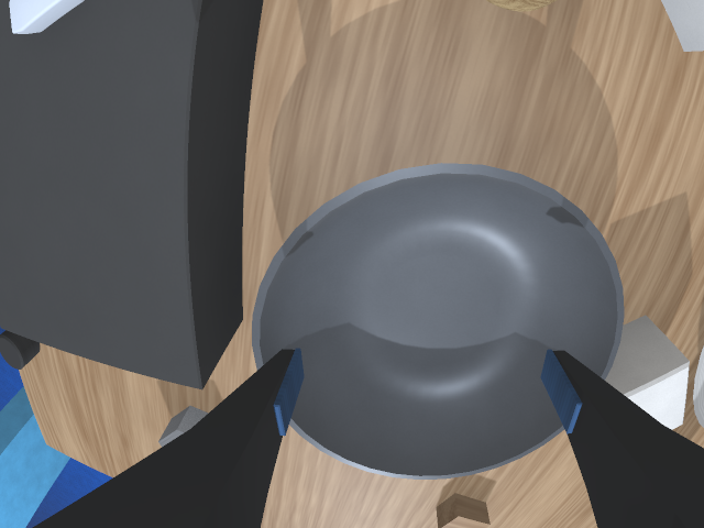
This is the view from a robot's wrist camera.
Input: What's the z-distance of the cylinder at (x=17, y=349) from the camera, in mm? Number only.
Output: 187
Input: please estimate depth for the cube at (x=651, y=372)
(in mm) Number only.
Output: 134
Input: Please compare the box at (x=114, y=177) and the block at (x=462, y=513) and say which is nearer to the camera.
Output: box
Input: I'm wondering how far the spot at pixel (x=549, y=475) is from the bowl at (x=438, y=317). (in mm) Number only.
Output: 153
Input: What's the range from the camera to the bowl at (x=438, y=317), in mm? Number only.
Output: 169
Input: For this image, determine the depth of the spot at pixel (x=312, y=6). (in mm) Number only.
Output: 128
